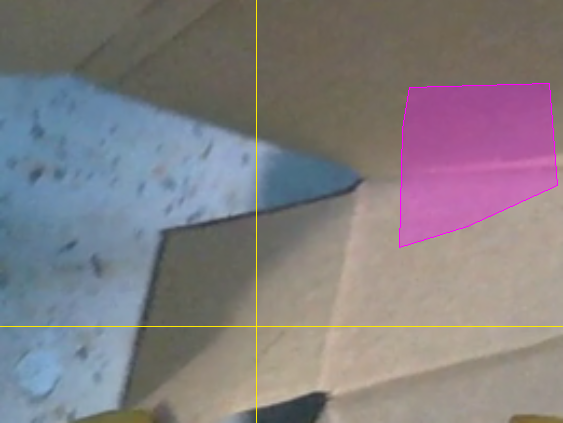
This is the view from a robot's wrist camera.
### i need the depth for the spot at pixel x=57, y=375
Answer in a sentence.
From the viewpoint of this photo, the spot at pixel x=57, y=375 is 138 millimetres away.

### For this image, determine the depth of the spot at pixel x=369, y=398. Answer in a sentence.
Looking through the camera, the spot at pixel x=369, y=398 is about 140 millimetres away.

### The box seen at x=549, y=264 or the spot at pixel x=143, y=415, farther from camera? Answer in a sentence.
Of the pair the box seen at x=549, y=264 and the spot at pixel x=143, y=415, the one farther out is the box seen at x=549, y=264.

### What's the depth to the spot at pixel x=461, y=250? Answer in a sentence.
From the lens, the spot at pixel x=461, y=250 is about 142 millimetres away.

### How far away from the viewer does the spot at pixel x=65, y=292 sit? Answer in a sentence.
The spot at pixel x=65, y=292 is at a depth of 140 millimetres.

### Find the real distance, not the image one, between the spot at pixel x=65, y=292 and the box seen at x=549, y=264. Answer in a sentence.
In the real scene, the spot at pixel x=65, y=292 and the box seen at x=549, y=264 are separated by 92 millimetres, point to point.

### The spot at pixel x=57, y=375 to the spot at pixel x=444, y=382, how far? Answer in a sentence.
The Euclidean distance from the spot at pixel x=57, y=375 to the spot at pixel x=444, y=382 measures 68 millimetres.

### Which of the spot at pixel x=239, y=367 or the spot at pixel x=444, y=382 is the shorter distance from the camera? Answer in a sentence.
When the spot at pixel x=239, y=367 and the spot at pixel x=444, y=382 are compared by distance to the camera, the closer is the spot at pixel x=239, y=367.

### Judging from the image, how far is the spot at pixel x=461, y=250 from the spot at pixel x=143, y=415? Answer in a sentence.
From the spot at pixel x=461, y=250 to the spot at pixel x=143, y=415 it is 71 millimetres.

